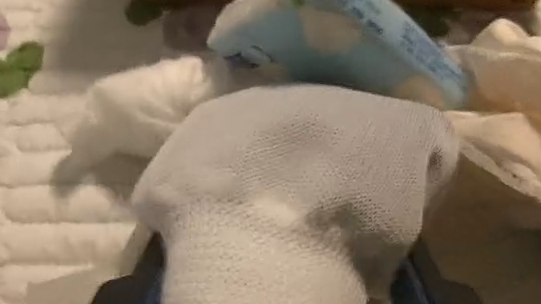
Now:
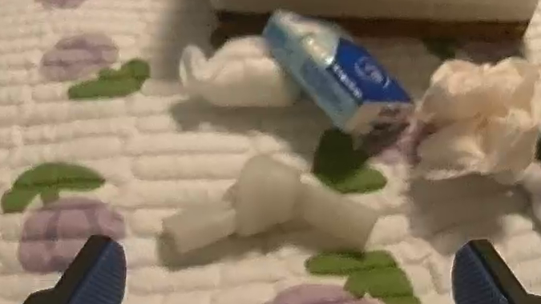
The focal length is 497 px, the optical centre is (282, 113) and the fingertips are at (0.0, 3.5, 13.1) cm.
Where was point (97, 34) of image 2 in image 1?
out of view
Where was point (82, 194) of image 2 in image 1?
out of view
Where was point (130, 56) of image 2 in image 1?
[22, 39]
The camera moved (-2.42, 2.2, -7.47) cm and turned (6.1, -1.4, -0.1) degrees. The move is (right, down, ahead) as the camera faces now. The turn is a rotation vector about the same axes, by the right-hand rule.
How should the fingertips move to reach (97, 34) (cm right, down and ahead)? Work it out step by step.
In image 1: out of view, so can't triangulate
Depth ≈ 29.7 cm
Right of the camera ≈ -11.7 cm
Down from the camera ≈ -5.0 cm
From the fingertips = (right, down, depth) − fingertips = (-11.7, -5.0, 29.7) − (0.0, 3.5, 13.1) = (-11.7, -8.5, 16.6) cm
If I closed now, would that point be between the fingertips? no
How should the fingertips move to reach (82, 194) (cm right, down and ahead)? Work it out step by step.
In image 1: out of view, so can't triangulate
Depth ≈ 21.4 cm
Right of the camera ≈ -9.2 cm
Down from the camera ≈ 3.7 cm
From the fingertips = (right, down, depth) − fingertips = (-9.2, 3.7, 21.4) − (0.0, 3.5, 13.1) = (-9.2, 0.2, 8.3) cm
If I closed now, would that point be between the fingertips? no
